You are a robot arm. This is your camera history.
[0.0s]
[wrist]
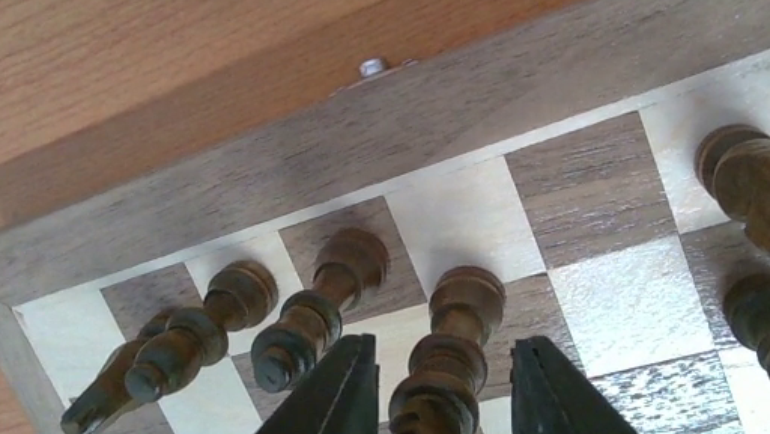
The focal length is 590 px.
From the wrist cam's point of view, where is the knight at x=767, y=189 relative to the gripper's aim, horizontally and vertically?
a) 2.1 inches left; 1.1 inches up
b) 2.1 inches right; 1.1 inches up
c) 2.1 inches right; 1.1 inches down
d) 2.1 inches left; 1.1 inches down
b) 2.1 inches right; 1.1 inches up
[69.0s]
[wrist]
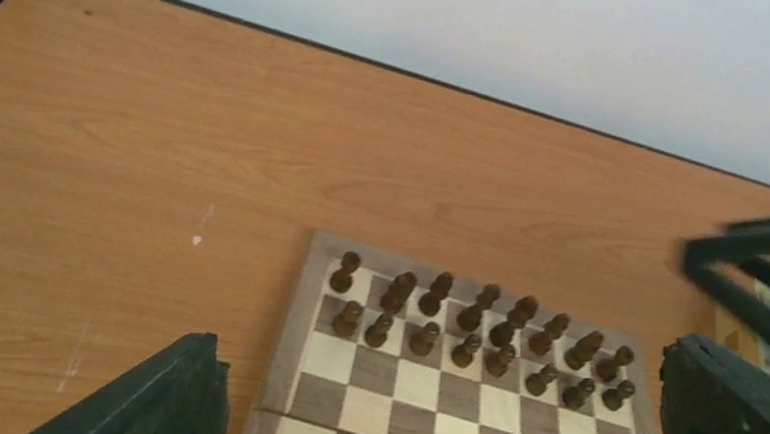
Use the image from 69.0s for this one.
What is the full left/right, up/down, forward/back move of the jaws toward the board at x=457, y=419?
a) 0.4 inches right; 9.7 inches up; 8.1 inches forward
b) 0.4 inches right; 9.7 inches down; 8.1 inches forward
b) 0.4 inches right; 9.7 inches down; 8.1 inches forward
